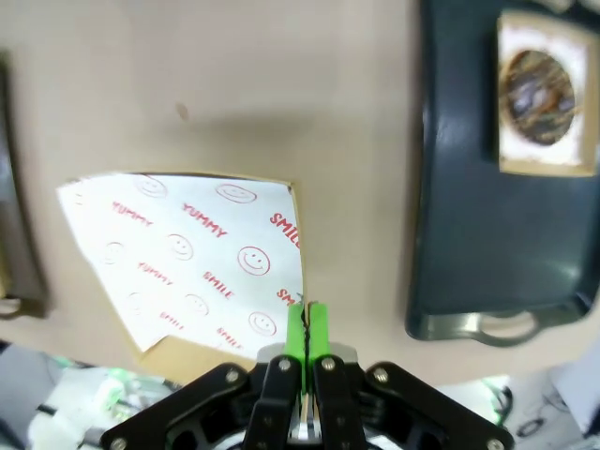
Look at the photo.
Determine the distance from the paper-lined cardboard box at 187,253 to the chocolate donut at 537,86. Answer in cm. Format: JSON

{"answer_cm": 31.2}

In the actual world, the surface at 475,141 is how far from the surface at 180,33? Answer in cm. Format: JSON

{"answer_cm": 30.4}

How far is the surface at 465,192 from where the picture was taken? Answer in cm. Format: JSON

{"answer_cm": 31.2}

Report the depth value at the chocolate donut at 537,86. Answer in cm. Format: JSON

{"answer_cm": 23.3}

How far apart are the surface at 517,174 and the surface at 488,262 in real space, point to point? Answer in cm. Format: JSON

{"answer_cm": 10.3}

